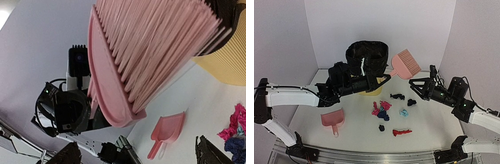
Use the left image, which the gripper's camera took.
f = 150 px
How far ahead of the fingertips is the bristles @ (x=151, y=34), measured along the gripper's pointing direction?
0.007 m
